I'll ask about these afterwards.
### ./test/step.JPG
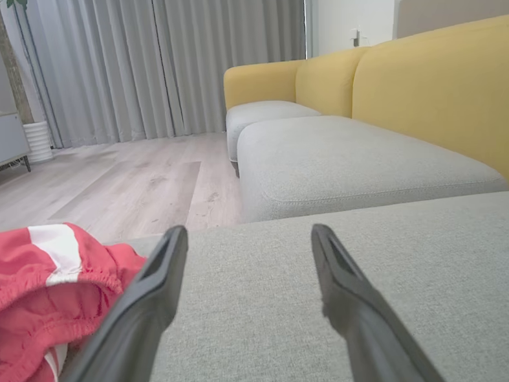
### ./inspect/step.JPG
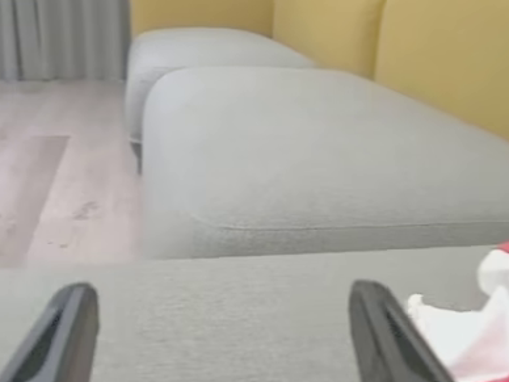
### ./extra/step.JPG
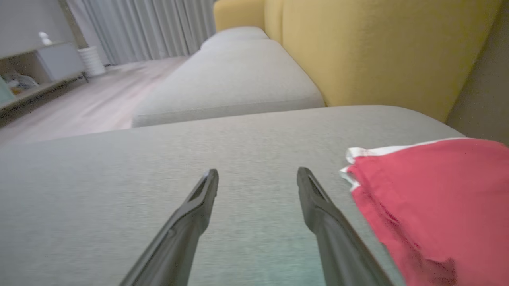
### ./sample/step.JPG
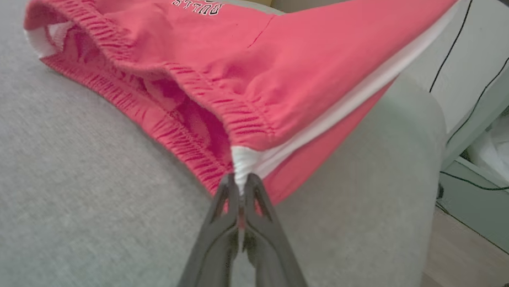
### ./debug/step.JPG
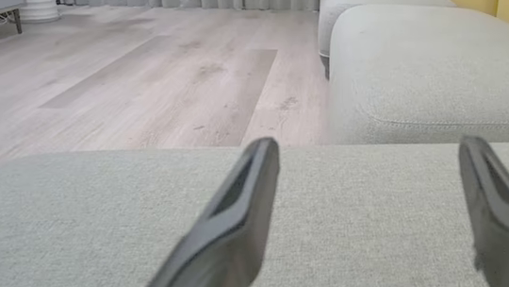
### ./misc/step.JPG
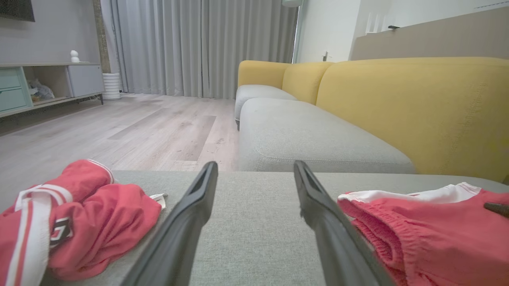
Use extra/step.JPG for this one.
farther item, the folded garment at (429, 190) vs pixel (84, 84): pixel (84, 84)
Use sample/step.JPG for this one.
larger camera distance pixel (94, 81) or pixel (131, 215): pixel (94, 81)
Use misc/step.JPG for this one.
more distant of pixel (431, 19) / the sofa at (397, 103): pixel (431, 19)
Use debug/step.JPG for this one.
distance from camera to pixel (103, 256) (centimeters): 34
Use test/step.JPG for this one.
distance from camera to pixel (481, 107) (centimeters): 81
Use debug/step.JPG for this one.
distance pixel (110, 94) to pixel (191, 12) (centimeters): 186
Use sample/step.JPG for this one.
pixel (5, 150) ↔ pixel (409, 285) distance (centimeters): 23
